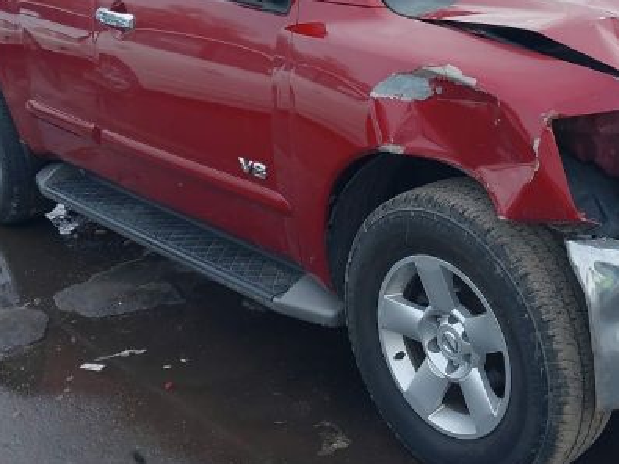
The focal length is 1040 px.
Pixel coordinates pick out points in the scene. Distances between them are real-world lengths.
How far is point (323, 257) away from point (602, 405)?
1.07 metres

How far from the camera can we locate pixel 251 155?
345 centimetres

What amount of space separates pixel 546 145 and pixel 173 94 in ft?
5.44

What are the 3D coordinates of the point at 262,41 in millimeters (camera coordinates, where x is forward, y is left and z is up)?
(3271, 147, 597)

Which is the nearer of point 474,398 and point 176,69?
point 474,398

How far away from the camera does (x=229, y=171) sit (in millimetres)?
3586

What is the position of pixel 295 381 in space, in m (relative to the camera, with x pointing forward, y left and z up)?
(3.75, 0.04, -0.52)

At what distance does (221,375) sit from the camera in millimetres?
3843

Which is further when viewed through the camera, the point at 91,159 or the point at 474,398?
the point at 91,159

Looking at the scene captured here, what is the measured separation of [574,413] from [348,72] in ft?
3.67

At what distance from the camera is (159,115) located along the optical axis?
3.84 m

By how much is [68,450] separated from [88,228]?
7.05 feet

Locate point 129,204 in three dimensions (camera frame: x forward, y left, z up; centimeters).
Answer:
(442, 73, 12)

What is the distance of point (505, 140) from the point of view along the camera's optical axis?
2.53 meters

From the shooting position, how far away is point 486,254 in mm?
2651

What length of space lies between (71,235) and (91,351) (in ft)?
4.55

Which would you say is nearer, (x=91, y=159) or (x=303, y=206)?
(x=303, y=206)

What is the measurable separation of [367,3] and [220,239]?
1.25 meters

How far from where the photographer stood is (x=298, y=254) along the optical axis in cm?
344

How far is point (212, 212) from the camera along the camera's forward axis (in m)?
3.83

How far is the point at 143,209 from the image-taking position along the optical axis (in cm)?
434

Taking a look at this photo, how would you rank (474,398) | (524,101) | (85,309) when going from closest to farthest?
(524,101) → (474,398) → (85,309)

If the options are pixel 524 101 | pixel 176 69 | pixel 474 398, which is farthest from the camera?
pixel 176 69
